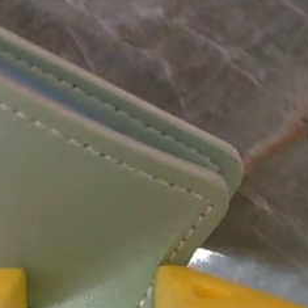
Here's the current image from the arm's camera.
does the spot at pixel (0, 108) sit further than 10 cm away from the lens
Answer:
Nope
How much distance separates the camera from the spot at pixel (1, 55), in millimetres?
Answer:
I'd estimate 82 mm.
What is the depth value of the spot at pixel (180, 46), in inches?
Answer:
The camera is 3.5 in from the spot at pixel (180, 46).
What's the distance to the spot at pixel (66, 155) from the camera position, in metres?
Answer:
0.081 m from the camera.
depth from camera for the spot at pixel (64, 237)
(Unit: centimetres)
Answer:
Roughly 8.8 cm.
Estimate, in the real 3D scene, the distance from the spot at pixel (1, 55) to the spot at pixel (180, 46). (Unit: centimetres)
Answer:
3.1 cm or so.
